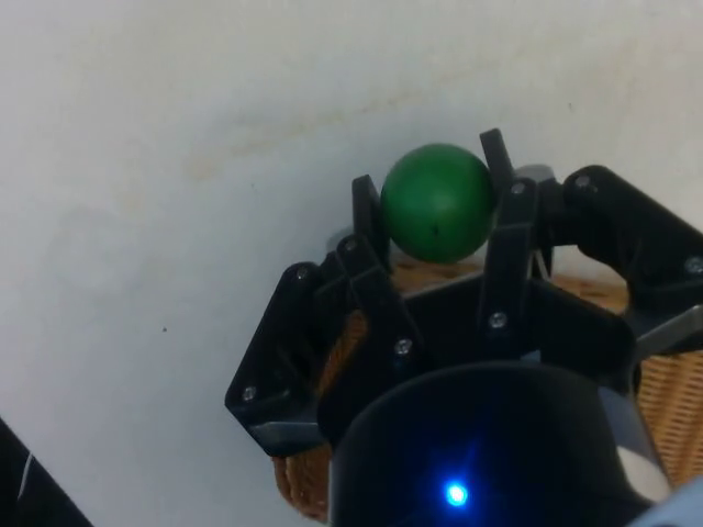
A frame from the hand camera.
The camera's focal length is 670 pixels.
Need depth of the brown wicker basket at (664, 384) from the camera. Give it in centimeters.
38.7 centimeters
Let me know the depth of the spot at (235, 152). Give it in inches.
14.3 inches
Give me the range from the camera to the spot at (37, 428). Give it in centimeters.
50.4 centimeters
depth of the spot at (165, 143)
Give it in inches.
14.5 inches
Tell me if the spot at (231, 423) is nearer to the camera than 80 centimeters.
Yes
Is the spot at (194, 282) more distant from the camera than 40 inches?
No
